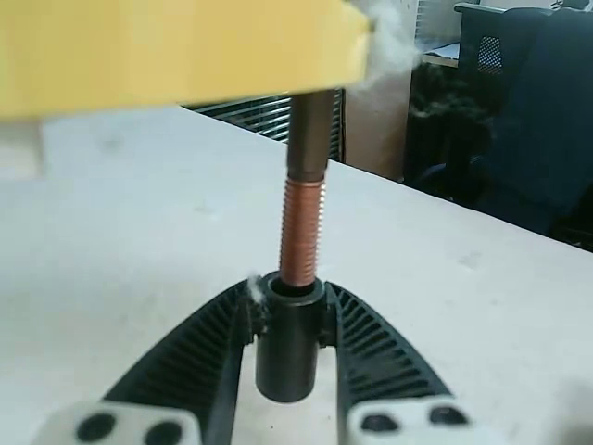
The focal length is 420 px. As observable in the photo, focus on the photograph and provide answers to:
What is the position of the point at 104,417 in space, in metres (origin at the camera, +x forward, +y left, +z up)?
(0.073, 0.035, -0.034)

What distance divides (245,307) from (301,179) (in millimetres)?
40

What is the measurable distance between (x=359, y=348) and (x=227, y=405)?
0.033 m

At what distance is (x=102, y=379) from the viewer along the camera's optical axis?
0.248 m

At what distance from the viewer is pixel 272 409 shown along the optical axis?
0.792ft

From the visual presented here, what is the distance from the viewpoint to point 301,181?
4.44 inches

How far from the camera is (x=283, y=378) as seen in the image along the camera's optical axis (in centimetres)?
13.2

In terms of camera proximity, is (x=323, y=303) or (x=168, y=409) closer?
(x=168, y=409)

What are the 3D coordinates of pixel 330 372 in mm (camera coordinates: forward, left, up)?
(260, -16, -93)

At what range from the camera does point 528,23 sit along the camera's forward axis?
549 millimetres

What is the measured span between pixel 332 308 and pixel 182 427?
0.197 ft

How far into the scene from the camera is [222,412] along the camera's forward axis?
86 millimetres

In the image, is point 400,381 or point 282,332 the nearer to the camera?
point 400,381

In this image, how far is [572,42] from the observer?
1.674 ft

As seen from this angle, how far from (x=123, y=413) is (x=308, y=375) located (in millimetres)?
71

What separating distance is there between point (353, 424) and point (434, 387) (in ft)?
0.072

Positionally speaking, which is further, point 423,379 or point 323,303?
point 323,303

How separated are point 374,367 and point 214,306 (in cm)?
4.8

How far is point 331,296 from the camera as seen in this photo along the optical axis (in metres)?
0.127

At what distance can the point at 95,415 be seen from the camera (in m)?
0.073

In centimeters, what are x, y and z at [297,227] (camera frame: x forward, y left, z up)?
(11.9, 0.2, -0.1)
